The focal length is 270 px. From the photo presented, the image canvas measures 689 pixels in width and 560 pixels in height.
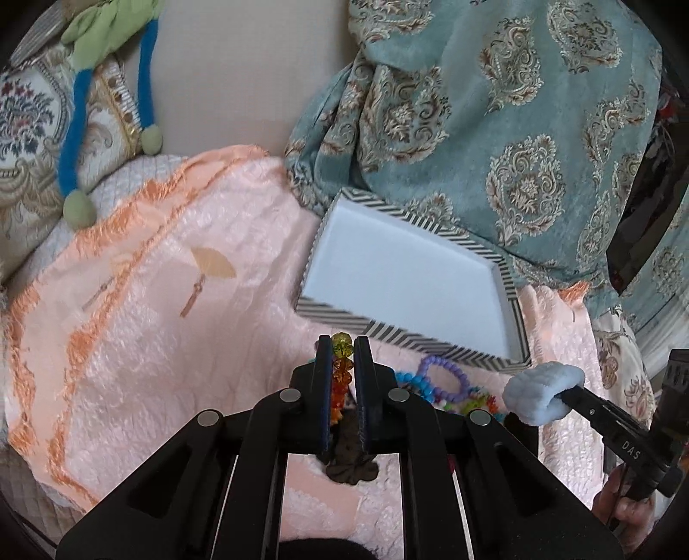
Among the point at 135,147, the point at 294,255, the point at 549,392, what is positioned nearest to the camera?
the point at 549,392

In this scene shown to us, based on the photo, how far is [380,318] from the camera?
313mm

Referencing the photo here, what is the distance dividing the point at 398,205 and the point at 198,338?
0.376 metres

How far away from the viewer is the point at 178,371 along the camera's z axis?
7.64 inches

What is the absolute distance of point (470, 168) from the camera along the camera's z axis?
16.54 inches

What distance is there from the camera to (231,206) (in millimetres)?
355

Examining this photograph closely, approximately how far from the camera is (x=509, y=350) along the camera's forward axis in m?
0.336

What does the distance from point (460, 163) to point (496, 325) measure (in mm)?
291

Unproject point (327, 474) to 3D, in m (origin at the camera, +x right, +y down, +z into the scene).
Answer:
(-0.011, 0.155, 0.174)

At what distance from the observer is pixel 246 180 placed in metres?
0.404

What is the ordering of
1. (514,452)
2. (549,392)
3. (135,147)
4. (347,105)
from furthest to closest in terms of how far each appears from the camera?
(135,147)
(347,105)
(549,392)
(514,452)

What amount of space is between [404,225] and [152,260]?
1.239 ft

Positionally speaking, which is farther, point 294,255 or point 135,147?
point 135,147

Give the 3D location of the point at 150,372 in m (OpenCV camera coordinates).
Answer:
(-0.173, 0.082, 0.187)

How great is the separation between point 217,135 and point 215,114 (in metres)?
0.050

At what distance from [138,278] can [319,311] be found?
0.705 feet

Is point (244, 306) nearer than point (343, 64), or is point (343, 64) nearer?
point (244, 306)

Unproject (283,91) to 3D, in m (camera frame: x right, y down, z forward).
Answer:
(-0.111, -0.369, 0.410)

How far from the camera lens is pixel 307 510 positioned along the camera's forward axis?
0.158 meters

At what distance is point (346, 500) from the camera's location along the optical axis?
0.557 ft

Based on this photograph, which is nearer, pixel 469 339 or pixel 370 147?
pixel 469 339

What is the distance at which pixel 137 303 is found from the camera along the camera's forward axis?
22.6cm

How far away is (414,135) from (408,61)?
5.56 inches
